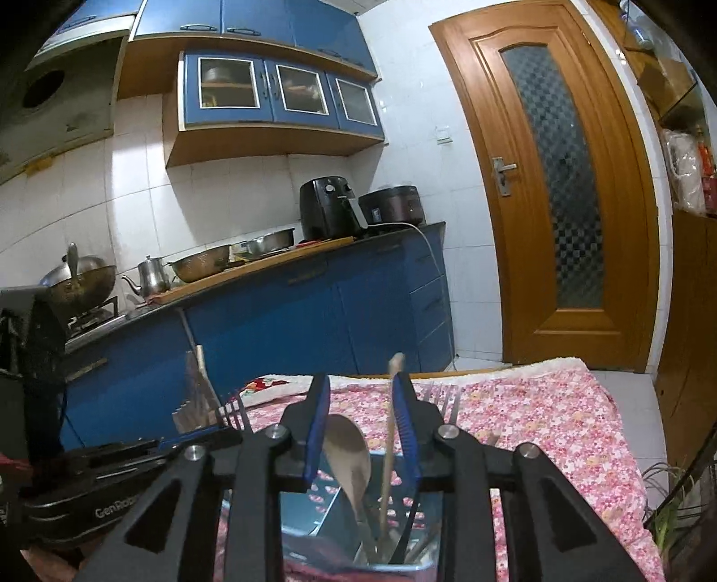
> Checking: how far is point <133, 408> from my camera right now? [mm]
That's 424 mm.
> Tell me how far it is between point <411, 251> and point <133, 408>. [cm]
~113.4 cm
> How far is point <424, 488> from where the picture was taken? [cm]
Looks like 6.7 cm.
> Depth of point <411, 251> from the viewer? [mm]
About 1158 mm.
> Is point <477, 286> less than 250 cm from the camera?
yes
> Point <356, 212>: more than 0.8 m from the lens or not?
yes
